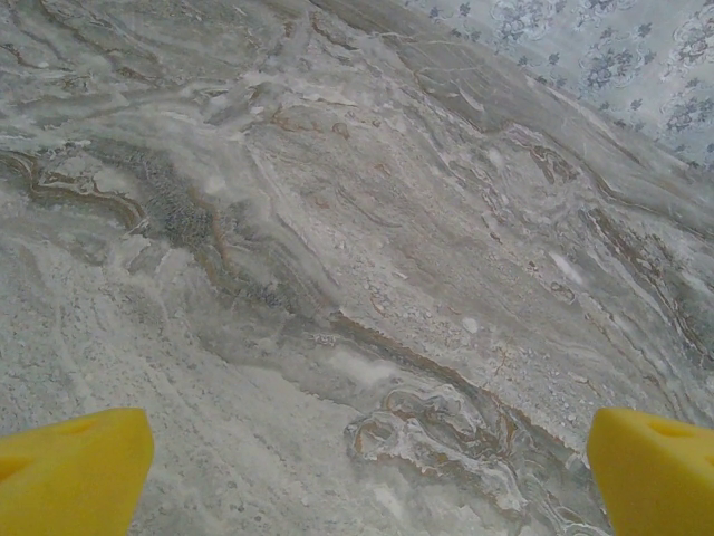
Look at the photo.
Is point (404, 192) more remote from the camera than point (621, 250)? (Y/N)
N

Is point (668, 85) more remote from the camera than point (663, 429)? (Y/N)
Y

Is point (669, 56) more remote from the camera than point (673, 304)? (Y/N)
Y

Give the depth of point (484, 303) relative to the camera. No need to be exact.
Around 287 mm

